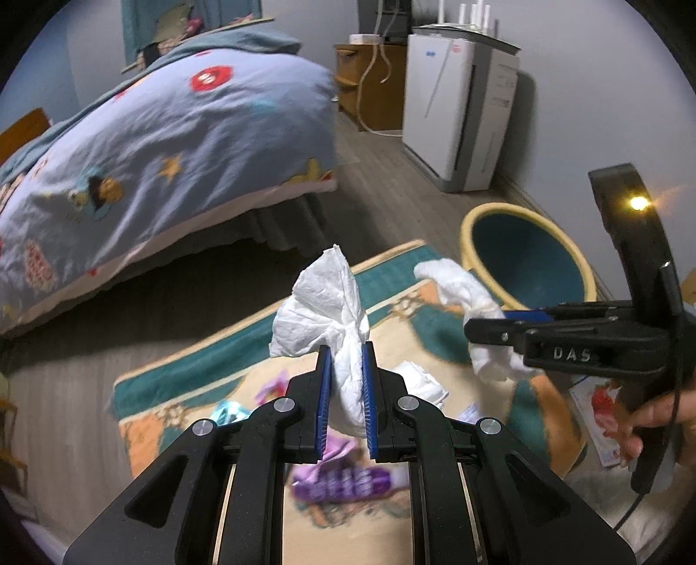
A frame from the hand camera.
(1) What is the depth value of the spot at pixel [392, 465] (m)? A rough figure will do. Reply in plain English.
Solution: Approximately 0.21 metres.
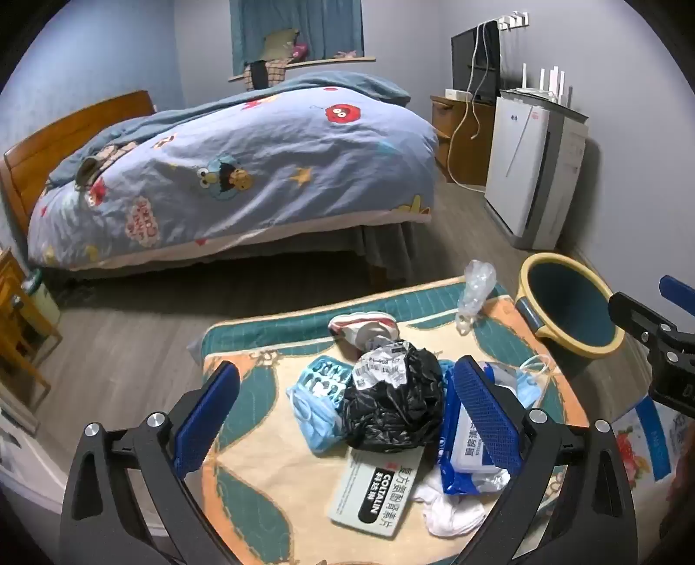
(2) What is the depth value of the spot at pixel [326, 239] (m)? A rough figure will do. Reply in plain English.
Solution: Approximately 0.64 metres.
